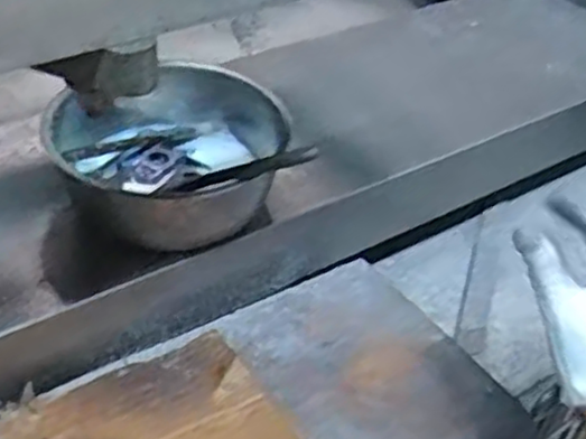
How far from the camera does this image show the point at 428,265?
80.0 centimetres

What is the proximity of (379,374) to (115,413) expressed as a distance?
199 millimetres

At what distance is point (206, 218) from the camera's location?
599 millimetres

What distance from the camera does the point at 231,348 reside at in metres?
0.614

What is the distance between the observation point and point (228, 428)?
561mm

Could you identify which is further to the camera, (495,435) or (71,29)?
(495,435)

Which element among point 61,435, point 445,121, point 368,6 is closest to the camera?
point 61,435

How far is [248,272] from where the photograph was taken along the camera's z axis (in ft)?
2.222

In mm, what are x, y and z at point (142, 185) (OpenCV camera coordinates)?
(-120, -27, 633)

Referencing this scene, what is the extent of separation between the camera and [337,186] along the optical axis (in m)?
0.705

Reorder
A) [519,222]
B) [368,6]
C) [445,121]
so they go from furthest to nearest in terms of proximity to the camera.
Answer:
[368,6], [445,121], [519,222]

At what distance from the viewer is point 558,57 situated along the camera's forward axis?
0.927 metres

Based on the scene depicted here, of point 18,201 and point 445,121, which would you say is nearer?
point 18,201

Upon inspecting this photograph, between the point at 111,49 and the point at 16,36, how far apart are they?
46 mm

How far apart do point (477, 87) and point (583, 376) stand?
0.519 m

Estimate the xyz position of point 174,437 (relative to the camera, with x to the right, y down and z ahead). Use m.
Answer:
(-0.083, 0.152, 0.552)

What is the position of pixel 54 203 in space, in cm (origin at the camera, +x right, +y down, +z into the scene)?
(-19.1, -1.3, 63.1)

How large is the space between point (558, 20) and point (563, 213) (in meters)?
0.499

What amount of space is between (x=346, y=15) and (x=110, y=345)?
741 mm

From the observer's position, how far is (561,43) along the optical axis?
3.087 feet

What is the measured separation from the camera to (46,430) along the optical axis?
54.4 centimetres

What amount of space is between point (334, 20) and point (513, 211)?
0.472 metres

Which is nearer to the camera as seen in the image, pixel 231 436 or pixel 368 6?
pixel 231 436
